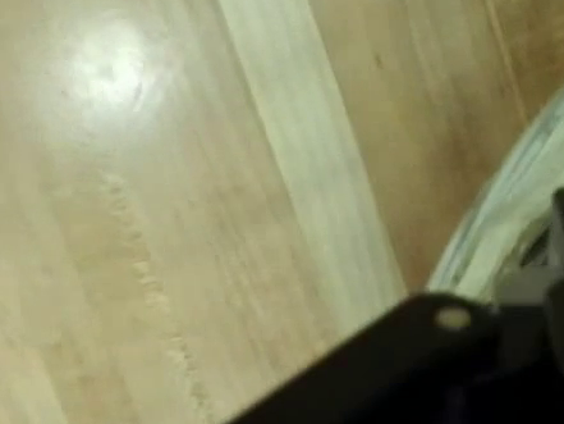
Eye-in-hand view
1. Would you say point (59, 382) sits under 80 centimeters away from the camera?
Yep
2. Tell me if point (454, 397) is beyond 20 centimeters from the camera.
Nope
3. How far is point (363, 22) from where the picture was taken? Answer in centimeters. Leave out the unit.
28.2
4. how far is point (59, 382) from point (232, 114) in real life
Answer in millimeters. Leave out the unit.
122
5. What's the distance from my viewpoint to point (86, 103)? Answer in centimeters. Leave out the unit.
31.7
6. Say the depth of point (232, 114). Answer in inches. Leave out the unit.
12.0
